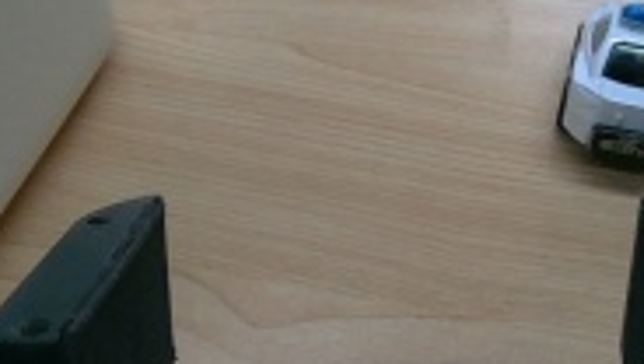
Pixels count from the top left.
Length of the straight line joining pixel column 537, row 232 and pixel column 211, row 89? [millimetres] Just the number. 120
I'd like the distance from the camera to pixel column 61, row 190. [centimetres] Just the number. 24.0
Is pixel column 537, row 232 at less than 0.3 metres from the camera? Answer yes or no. Yes
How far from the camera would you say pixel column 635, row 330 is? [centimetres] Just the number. 10.0
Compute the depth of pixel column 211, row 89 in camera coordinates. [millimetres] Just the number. 264
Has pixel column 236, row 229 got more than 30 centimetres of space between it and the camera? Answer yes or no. No
